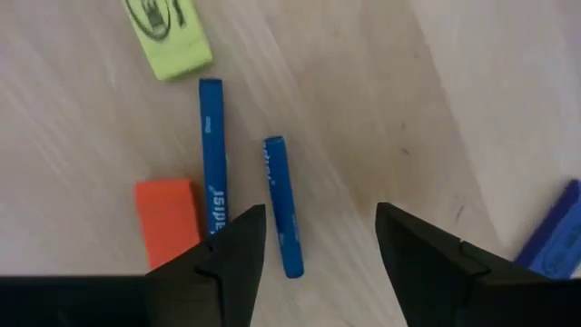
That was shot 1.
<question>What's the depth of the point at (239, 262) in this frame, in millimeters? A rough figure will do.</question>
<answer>71 mm.</answer>
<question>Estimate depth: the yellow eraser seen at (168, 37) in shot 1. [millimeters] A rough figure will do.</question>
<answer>97 mm.</answer>
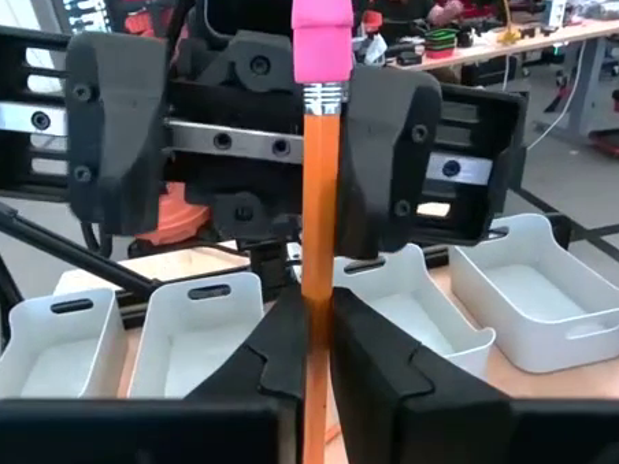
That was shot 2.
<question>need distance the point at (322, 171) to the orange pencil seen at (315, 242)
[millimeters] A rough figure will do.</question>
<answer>15 mm.</answer>
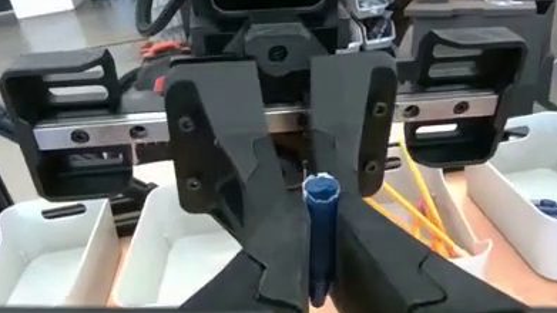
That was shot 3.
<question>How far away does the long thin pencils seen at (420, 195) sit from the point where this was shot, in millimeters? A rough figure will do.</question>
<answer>525 mm.</answer>
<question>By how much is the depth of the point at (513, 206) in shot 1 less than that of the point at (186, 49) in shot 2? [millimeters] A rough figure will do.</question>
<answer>31 mm.</answer>
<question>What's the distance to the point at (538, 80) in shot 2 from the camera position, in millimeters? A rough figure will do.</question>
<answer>4147 mm.</answer>
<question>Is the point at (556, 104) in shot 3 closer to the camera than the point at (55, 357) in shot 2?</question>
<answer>No.</answer>
